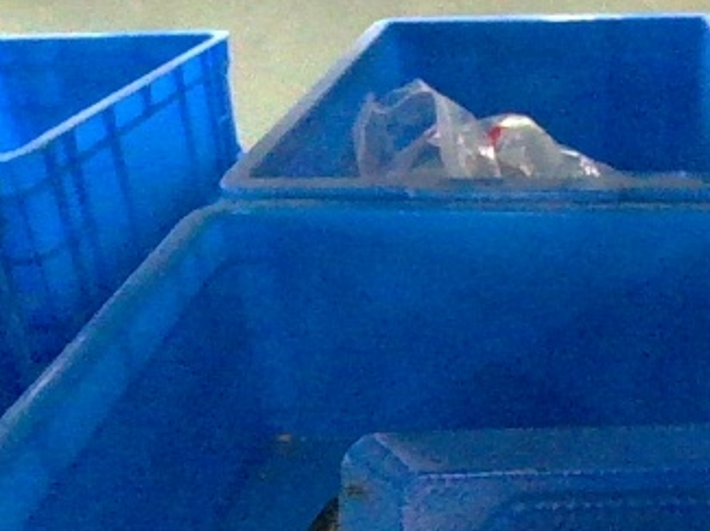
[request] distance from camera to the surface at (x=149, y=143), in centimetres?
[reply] 82.0 centimetres
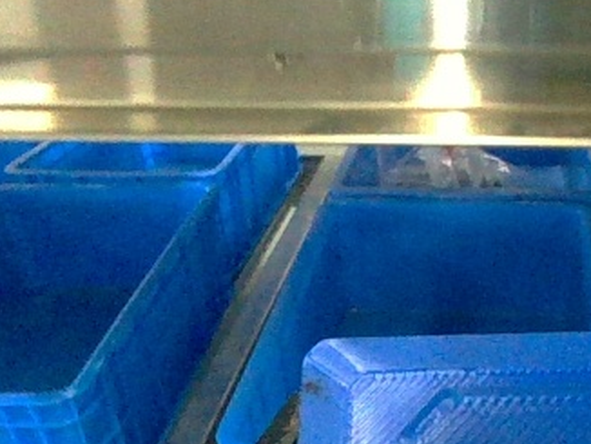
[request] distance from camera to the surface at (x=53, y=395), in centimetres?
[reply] 61.4 centimetres
